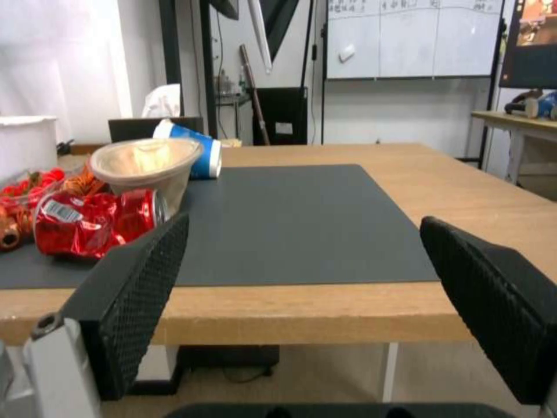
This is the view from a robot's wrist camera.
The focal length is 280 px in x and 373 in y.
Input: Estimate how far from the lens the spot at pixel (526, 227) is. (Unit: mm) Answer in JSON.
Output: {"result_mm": 335}
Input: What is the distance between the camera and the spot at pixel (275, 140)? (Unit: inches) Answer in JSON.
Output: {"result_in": 112.8}
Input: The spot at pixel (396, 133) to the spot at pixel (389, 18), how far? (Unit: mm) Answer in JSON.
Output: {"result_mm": 887}
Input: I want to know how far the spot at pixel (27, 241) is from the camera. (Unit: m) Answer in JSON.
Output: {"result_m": 0.339}
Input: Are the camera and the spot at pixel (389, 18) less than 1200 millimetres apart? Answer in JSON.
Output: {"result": false}
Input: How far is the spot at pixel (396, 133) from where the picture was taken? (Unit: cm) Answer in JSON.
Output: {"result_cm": 293.5}
